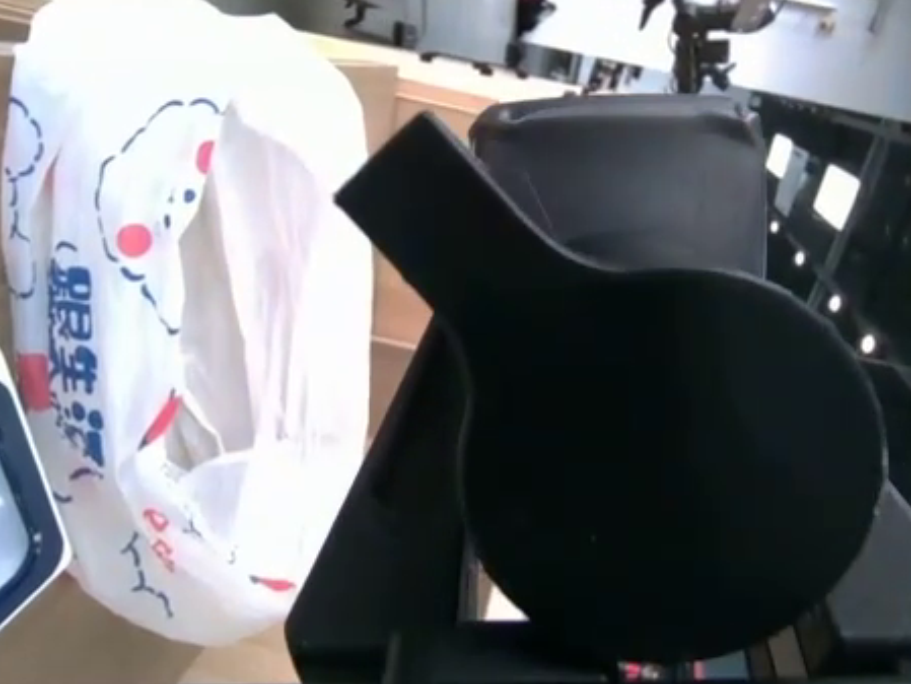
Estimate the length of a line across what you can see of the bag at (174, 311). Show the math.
Real size ≈ 20.1 cm
Edge pixels: (13, 311), (370, 311)
Apparent size = 370 - 13 = 357 px
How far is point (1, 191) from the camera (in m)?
0.259
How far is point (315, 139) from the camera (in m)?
0.377
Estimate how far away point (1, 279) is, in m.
0.268
